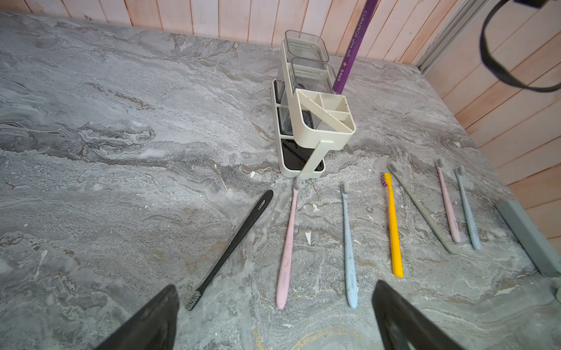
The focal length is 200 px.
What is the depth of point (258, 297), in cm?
25.2
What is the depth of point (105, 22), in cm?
45.4
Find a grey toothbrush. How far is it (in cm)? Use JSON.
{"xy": [422, 209], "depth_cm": 37.2}
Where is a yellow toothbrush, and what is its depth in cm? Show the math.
Location: (394, 230)
Endpoints: (385, 172), (398, 277)
Size in pixels = sqrt((398 - 385)^2 + (277 - 172)^2) = 106 px
Real size ≈ 17.4 cm
Distance = focal length * real size / size in pixels = 200 * 17.4 / 106 = 32.8 cm
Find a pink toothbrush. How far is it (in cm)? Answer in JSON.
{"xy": [288, 239], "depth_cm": 28.8}
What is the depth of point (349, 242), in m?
0.305
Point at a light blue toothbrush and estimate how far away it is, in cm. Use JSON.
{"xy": [348, 243], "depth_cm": 30.4}
